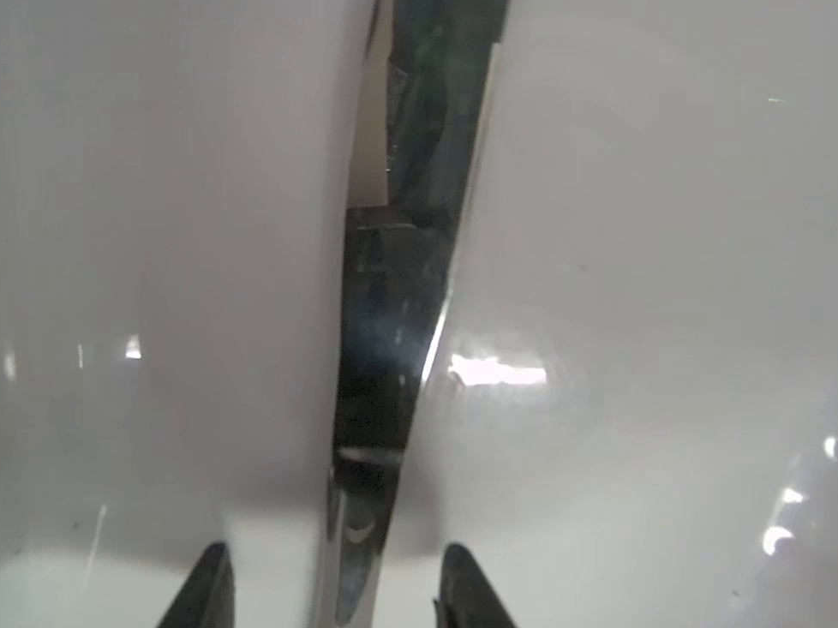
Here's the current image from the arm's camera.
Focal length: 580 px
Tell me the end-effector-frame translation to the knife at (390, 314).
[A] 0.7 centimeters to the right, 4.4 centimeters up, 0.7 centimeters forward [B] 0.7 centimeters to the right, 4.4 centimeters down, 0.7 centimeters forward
A
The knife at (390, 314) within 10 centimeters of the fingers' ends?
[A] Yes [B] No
A
